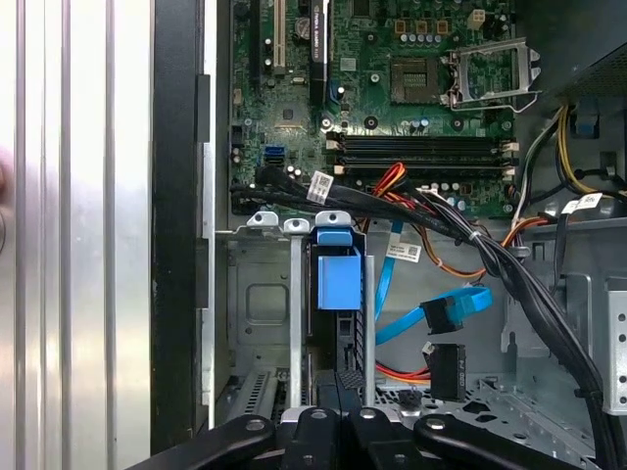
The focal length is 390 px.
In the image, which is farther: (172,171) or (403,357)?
(403,357)

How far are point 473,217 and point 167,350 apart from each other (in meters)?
0.27

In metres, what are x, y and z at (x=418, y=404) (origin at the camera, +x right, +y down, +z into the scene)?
(0.083, 0.128, 0.300)

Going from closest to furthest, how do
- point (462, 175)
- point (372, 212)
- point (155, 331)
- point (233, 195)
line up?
point (155, 331), point (372, 212), point (233, 195), point (462, 175)

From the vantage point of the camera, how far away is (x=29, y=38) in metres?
0.35

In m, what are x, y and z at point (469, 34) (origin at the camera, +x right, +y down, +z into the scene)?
(0.139, -0.179, 0.337)

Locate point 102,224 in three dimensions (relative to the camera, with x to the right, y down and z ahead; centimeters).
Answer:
(-18.7, -1.3, 34.6)

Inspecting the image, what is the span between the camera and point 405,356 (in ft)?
1.14

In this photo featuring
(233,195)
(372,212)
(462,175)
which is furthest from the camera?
(462,175)

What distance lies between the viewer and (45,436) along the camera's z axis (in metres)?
0.34

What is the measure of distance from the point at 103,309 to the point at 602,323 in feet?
1.20

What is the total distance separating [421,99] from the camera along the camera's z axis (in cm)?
33.4

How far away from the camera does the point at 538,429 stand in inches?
9.99

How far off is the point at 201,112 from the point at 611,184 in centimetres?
35.9

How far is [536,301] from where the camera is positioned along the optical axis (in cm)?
23.2

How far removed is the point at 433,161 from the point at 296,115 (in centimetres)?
12.3

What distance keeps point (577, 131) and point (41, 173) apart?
1.584 ft

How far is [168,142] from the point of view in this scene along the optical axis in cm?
17.3

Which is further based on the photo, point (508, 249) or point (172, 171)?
point (508, 249)

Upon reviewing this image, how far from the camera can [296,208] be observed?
0.27 meters

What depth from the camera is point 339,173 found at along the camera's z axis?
1.024ft

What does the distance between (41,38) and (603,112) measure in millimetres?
509

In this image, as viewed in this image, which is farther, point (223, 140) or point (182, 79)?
point (223, 140)
